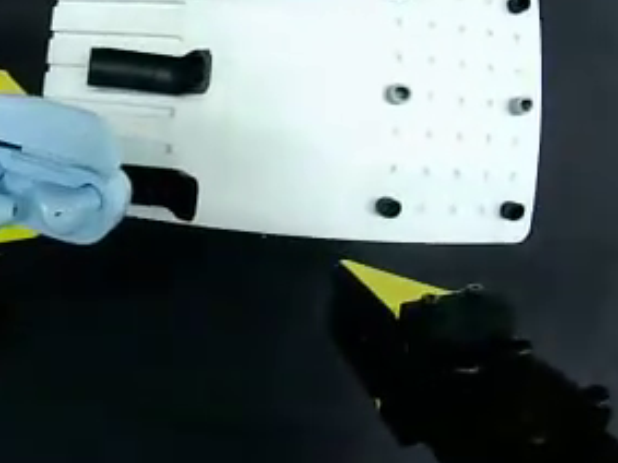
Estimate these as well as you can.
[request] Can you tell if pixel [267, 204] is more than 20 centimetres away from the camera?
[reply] yes
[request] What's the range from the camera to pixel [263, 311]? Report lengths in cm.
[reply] Roughly 26.5 centimetres from the viewpoint.
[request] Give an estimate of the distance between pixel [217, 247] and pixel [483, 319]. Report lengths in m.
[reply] That's roughly 0.192 metres.
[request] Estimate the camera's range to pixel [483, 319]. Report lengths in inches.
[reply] That's 3.2 inches.
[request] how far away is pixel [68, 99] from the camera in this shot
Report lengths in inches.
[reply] The camera is 8.8 inches from pixel [68, 99].
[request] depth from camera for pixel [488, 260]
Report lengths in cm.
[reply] That's 27.5 centimetres.
